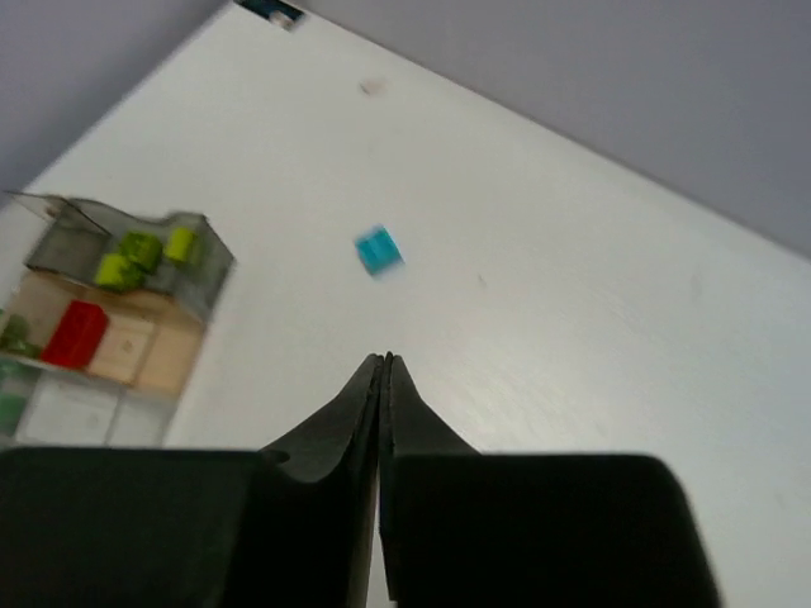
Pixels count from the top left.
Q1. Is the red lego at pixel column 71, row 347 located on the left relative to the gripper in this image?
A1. Yes.

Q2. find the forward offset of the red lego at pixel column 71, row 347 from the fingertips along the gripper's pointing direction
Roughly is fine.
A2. About 7 inches.

